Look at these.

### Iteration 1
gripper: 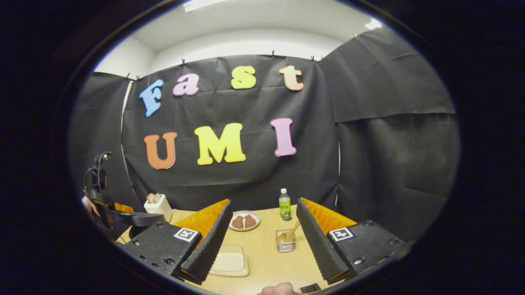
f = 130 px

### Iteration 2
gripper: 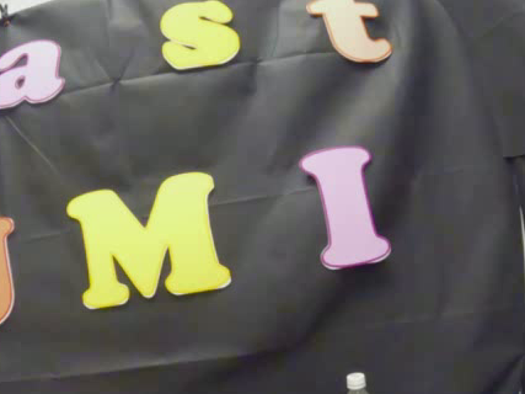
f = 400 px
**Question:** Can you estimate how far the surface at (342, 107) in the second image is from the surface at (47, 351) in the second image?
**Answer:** Roughly 99.5 centimeters.

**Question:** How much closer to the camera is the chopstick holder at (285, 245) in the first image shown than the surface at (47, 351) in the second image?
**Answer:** 39.0 centimeters.

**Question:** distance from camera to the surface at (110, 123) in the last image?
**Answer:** Roughly 92.7 centimeters.

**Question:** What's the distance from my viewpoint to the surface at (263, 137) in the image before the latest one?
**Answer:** Roughly 94.6 centimeters.

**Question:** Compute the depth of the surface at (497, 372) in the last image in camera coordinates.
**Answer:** Roughly 79.6 centimeters.

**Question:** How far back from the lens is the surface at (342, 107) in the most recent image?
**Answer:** Roughly 97.5 centimeters.

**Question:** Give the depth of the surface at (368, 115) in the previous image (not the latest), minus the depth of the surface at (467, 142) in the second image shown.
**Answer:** -30.5 centimeters.

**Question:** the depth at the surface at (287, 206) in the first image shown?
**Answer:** Roughly 64.1 centimeters.

